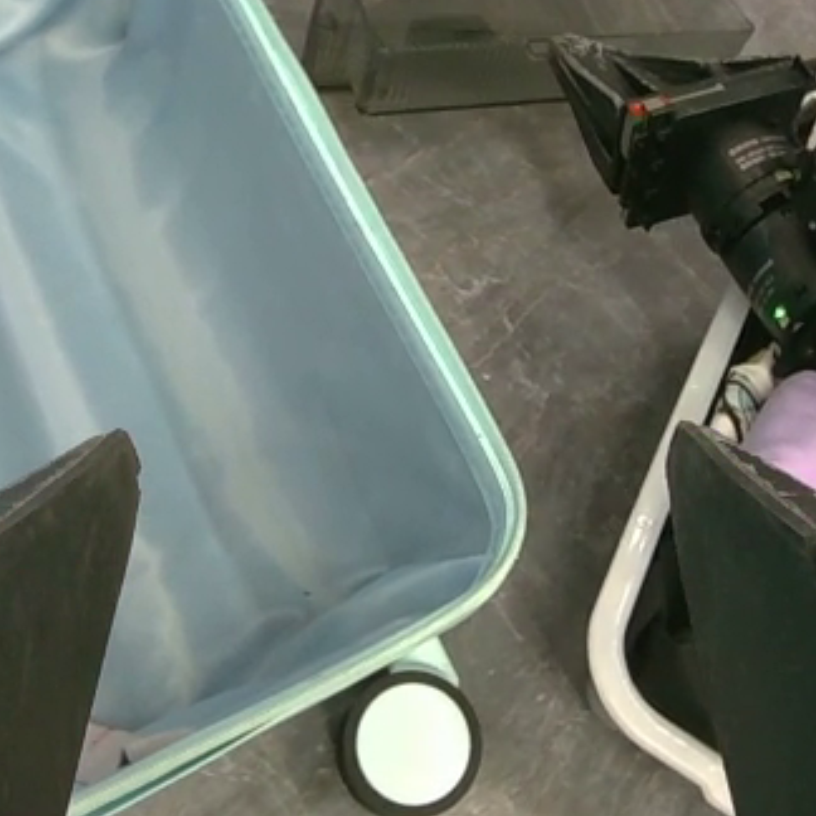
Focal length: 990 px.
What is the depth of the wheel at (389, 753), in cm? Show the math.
True size ≈ 5.8 cm
Endpoints: (341, 777), (474, 711)
Size in the image = √((474 - 341)² + (777 - 711)²) = 148 px
Depth = focal length × true size / size in the image = 990 × 5.8 / 148 = 38.8 cm
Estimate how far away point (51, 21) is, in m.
0.531
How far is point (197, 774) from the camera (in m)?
0.404
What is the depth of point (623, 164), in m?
0.483
